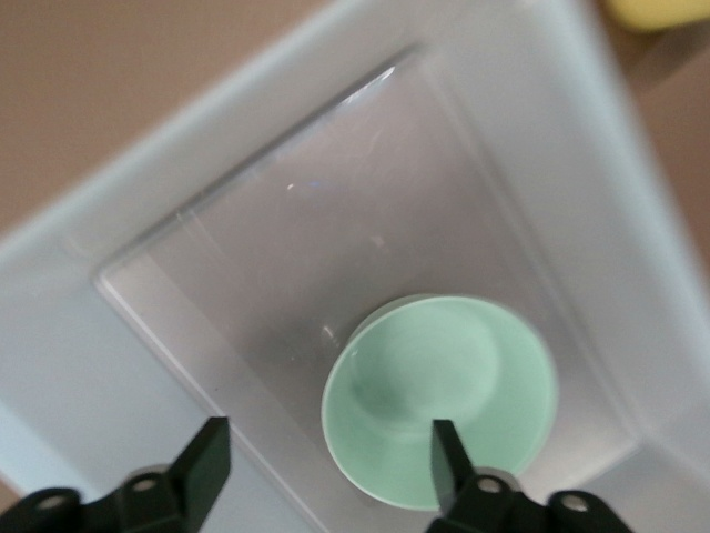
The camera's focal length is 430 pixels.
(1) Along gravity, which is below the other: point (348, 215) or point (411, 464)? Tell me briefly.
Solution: It's point (348, 215).
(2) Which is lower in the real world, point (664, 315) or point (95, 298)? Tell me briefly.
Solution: Point (95, 298) is lower.
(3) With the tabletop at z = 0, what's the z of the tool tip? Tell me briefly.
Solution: The drop is 9cm.
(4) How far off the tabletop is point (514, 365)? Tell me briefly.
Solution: It's 2cm up.
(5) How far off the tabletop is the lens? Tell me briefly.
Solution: It's 24cm up.
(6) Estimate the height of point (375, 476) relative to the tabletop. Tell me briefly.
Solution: It's 4cm up.
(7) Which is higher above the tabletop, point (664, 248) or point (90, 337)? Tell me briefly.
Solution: Point (664, 248) is higher.
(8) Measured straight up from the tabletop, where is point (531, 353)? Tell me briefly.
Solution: Its height is 3cm.
